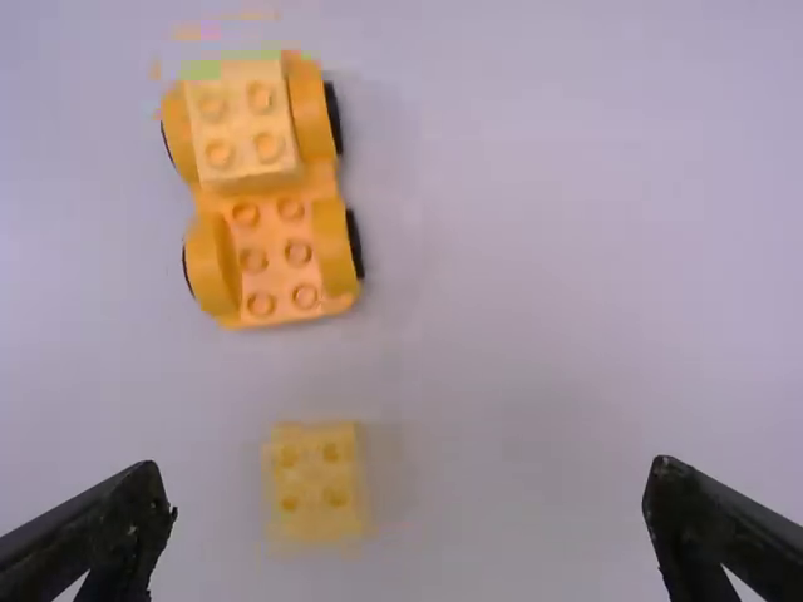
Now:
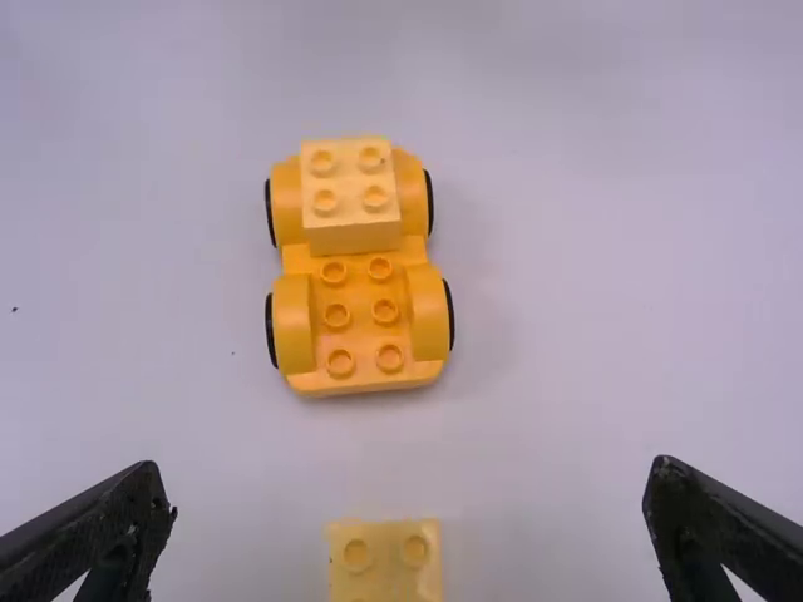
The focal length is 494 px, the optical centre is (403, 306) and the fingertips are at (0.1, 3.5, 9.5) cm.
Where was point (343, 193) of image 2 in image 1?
[234, 141]
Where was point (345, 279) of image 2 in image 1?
[255, 219]
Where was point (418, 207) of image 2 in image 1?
[320, 133]
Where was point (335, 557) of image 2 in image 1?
[271, 467]
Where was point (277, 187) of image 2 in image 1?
[171, 126]
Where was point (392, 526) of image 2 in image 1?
[313, 438]
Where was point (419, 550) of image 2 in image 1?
[335, 455]
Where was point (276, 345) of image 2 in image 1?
[196, 293]
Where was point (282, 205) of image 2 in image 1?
[181, 141]
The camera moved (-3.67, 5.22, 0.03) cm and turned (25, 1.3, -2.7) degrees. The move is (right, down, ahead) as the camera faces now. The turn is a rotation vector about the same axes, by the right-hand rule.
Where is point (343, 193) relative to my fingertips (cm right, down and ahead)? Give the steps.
Match in image 1: (234, 141)
Lens distortion: small
With the camera's turn undone = (234, 141) rotated by (-25, -1.3, 2.7) degrees = (232, 354)
Parallax in y = 354 - 193 = 161 px
Pixels from centre = 354 - 306 = 48 px
Depth = (focal length × move down - pixels from centre × move ahead) / parallax = (494 × 5.22 - 48 × 0.03) / 161 = (2578.68 - 1.44) / 161 = 2577.24 / 161 = 16.0 cm
Right of the camera = (x - centre x) × depth / focal length = (343 - 403) × 16.0 / 494 = -1.9 cm
Down from the camera = (y - centre y) × depth / focal length = (193 - 306) × 16.0 / 494 = -3.7 cm
From the fingertips = (right, down, depth) - fingertips = (-1.9, -3.7, 16.0) - (0.1, 3.5, 9.5) = (-2.0, -7.2, 6.5) cm
Would the fingertips close on that exact spot? no
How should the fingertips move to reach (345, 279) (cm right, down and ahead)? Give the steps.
Match in image 1: (255, 219)
Lens distortion: small
With the camera's turn undone = (255, 219) rotated by (-25, -1.3, 2.7) degrees = (239, 431)
Parallax in y = 431 - 279 = 152 px
Pixels from centre = 431 - 306 = 125 px
Depth = (focal length × move down - pixels from centre × move ahead) / parallax = (494 × 5.22 - 125 × 0.03) / 152 = (2578.68 - 3.75) / 152 = 2574.93 / 152 = 16.9 cm
Right of the camera = (x - centre x) × depth / focal length = (345 - 403) × 16.9 / 494 = -2.0 cm
Down from the camera = (y - centre y) × depth / focal length = (279 - 306) × 16.9 / 494 = -0.9 cm
From the fingertips = (right, down, depth) - fingertips = (-2.0, -0.9, 16.9) - (0.1, 3.5, 9.5) = (-2.1, -4.4, 7.4) cm
Would the fingertips close on that exact spot? no
